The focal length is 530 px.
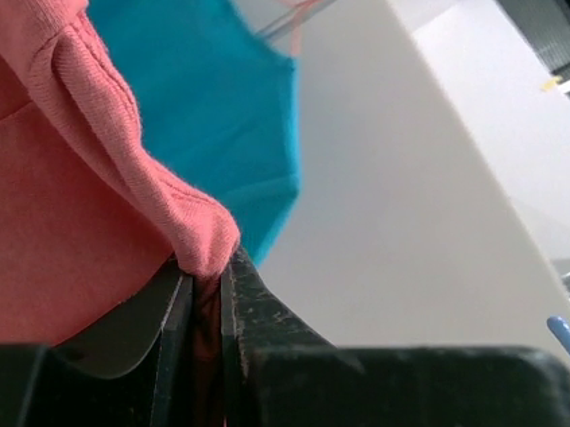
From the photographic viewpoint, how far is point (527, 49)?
1.99 meters

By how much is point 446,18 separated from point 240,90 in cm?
170.1

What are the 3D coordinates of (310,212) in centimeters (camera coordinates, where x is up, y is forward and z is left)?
(0.3, 81.8, -3.7)

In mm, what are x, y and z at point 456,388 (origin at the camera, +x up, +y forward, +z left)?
(-11, 34, -10)

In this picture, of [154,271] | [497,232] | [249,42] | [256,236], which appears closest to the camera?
[154,271]

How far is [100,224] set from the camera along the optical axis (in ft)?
0.48

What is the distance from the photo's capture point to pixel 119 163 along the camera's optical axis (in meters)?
0.11

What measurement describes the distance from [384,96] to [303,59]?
5.28 inches

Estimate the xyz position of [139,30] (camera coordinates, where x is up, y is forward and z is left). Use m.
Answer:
(0.239, 0.663, 0.190)

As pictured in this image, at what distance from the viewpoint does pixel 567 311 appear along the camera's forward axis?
0.75 m

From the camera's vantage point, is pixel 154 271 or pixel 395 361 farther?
pixel 154 271

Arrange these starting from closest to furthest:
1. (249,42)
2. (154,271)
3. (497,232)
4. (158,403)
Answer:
(158,403)
(154,271)
(249,42)
(497,232)

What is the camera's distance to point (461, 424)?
0.106ft

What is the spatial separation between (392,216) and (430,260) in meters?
0.08

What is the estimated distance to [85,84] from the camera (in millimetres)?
110

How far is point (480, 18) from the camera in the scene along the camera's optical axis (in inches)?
79.44

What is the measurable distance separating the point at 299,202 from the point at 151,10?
1.158 feet

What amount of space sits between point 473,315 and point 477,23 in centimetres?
157.8

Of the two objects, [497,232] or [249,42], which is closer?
[249,42]

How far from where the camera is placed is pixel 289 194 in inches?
21.94

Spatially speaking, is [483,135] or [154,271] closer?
[154,271]

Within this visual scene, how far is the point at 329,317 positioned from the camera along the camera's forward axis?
821 millimetres

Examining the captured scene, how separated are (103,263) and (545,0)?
13.533ft
